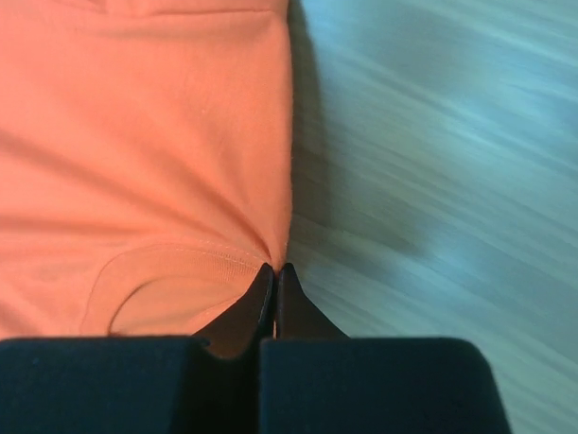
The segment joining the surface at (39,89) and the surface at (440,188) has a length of nineteen centimetres.
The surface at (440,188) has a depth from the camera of fifteen centimetres.
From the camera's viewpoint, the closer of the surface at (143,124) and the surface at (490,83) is the surface at (490,83).
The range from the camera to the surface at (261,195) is sixteen centimetres.
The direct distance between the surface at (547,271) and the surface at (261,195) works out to twelve centimetres.
